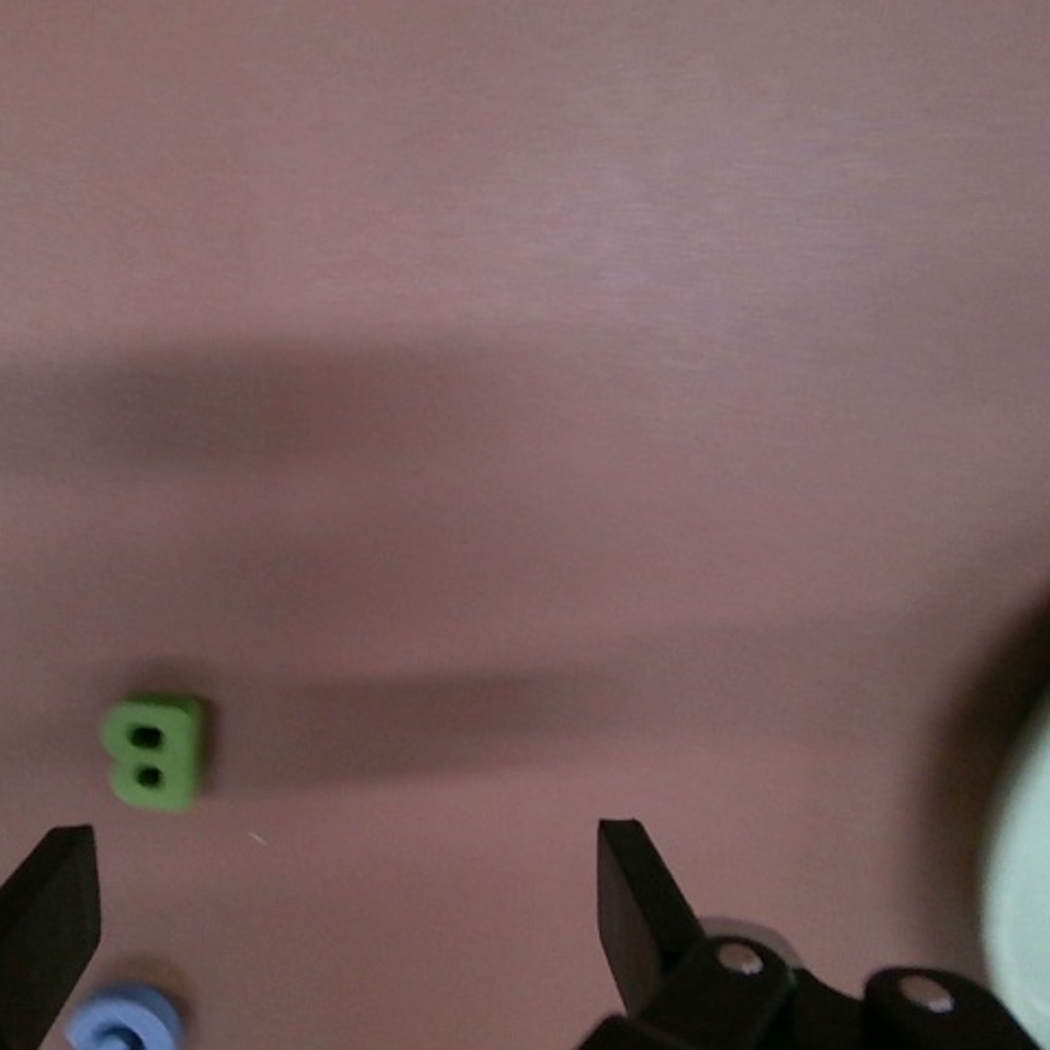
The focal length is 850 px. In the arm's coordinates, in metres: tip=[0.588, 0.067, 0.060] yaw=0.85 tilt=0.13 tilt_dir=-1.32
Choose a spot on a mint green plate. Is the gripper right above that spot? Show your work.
Mint green plate: pixel (1042, 858)
Where the gripper would land: (377, 697)
Offset right in the image ≈ 0.177 m
Offset up in the image ≈ -0.044 m
Image right, in the arm's axes = (cos(yaw), sin(yaw)) = (cos(0.85), sin(0.85)) = (0.660, 0.751)
Image up, in the arm's axes = (-sin(yaw), cos(yaw)) = (-0.751, 0.660)
Move = offset right * image right + offset up * image up = 0.177 * (0.660, 0.751) + (-0.044) * (-0.751, 0.660) = (0.150, 0.104) m
Goal = tip + move = (0.588, 0.067) + (0.150, 0.104) = (0.738, 0.171) m
Distance to move = sqrt(0.150^2 + 0.104^2) = 0.183 m
Lined up (within 0.02 m)? 0.183 >= 0.02, so no
